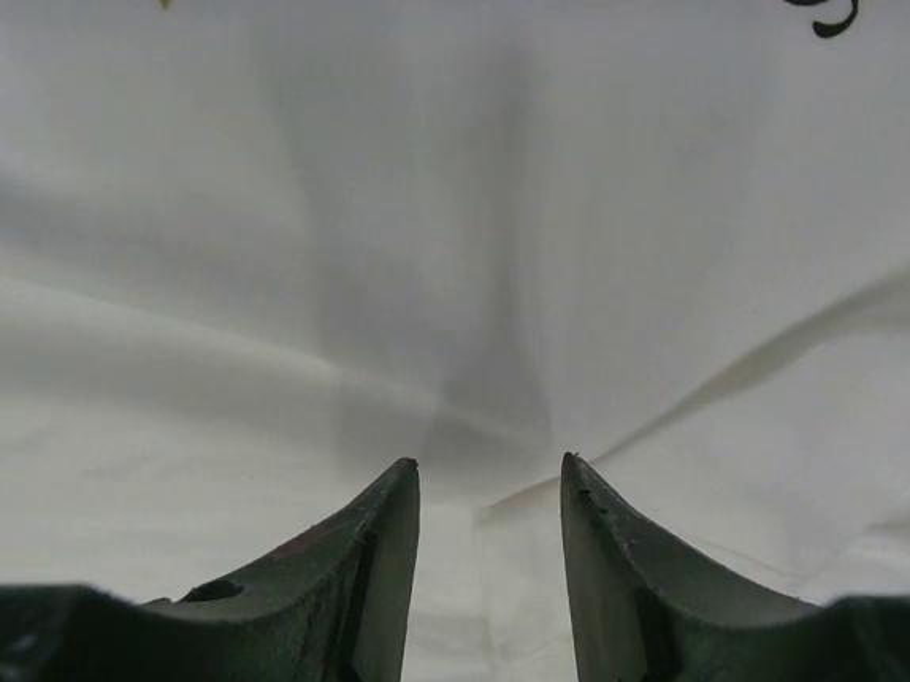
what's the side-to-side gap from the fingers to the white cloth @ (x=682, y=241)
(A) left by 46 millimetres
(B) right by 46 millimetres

B

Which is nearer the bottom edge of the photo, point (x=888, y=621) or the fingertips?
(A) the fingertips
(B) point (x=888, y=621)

B

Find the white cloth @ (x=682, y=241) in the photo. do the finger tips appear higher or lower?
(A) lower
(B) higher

A

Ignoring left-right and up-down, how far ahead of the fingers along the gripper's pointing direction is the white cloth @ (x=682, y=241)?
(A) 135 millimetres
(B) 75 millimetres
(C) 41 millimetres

C

